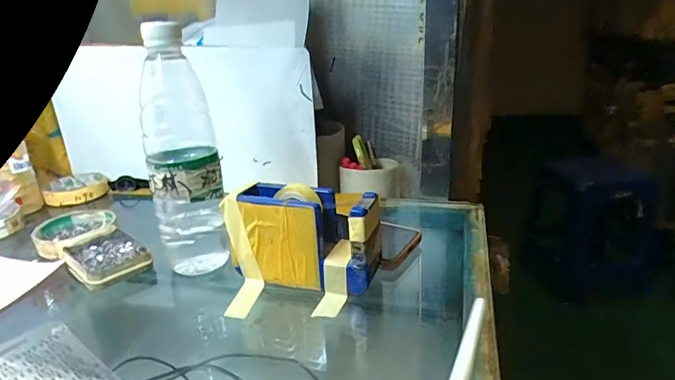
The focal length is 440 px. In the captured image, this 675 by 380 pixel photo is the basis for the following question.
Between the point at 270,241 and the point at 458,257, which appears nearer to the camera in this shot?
the point at 270,241

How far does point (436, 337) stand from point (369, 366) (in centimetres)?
10.6

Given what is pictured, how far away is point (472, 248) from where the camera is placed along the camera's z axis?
1.458 feet

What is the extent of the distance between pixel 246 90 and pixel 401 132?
231 mm

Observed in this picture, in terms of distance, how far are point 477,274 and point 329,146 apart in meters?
0.308

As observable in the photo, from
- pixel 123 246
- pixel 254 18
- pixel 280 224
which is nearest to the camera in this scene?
pixel 280 224

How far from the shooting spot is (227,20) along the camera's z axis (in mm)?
637

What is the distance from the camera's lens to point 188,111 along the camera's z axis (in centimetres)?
41.4

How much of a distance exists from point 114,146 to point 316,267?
0.494 m

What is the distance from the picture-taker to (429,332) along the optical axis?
568 mm

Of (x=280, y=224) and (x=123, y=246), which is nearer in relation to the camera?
(x=280, y=224)

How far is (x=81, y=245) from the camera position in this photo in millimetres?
480

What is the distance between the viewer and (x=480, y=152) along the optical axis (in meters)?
0.589

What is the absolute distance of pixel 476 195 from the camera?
2.327 ft

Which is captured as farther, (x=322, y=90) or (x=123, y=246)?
(x=322, y=90)

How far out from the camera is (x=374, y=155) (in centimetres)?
68.5

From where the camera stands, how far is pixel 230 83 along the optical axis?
564 mm

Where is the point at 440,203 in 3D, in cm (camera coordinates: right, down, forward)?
(13.2, 1.7, 56.8)

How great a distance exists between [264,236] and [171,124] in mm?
139

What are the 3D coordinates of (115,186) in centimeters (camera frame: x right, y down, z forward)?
(-34.3, -0.5, 68.5)

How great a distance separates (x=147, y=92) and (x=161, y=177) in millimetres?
76

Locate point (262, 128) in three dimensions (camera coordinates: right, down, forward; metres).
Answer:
(-0.099, -0.081, 0.587)

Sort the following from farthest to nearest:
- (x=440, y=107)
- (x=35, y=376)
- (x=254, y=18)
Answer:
(x=254, y=18) → (x=440, y=107) → (x=35, y=376)
